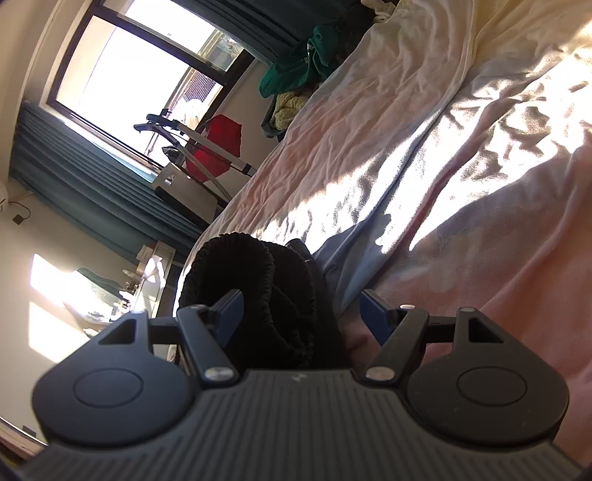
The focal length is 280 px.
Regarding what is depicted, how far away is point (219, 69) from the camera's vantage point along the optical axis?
161.9cm

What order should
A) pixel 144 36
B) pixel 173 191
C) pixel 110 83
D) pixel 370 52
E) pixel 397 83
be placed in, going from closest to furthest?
1. pixel 397 83
2. pixel 370 52
3. pixel 173 191
4. pixel 144 36
5. pixel 110 83

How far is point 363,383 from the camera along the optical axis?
0.181 feet

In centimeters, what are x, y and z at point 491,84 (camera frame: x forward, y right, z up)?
(22.8, 21.9, 16.6)

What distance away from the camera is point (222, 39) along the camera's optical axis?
1481 mm

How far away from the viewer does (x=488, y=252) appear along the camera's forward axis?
16.5 centimetres

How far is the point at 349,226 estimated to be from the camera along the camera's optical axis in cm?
32.5

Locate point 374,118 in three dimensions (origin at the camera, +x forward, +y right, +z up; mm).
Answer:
(408, 118, 178)

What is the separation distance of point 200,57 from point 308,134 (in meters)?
1.560

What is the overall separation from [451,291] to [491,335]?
0.125 meters

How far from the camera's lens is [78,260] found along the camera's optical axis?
5.383ft

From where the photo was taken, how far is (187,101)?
1745mm

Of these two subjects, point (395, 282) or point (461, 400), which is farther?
point (395, 282)

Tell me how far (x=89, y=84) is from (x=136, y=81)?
1.539 ft

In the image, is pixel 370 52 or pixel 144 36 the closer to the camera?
pixel 370 52

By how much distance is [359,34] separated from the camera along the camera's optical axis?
3.369 feet

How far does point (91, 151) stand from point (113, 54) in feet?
2.516

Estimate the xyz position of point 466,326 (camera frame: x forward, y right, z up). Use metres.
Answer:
(0.072, 0.052, -0.030)

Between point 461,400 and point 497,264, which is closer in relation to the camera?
point 461,400

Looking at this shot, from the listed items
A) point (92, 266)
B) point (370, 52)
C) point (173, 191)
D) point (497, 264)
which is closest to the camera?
point (497, 264)

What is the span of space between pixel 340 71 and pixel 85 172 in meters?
2.039

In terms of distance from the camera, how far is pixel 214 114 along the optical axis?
1.654 metres

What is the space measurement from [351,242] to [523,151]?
20.5 cm
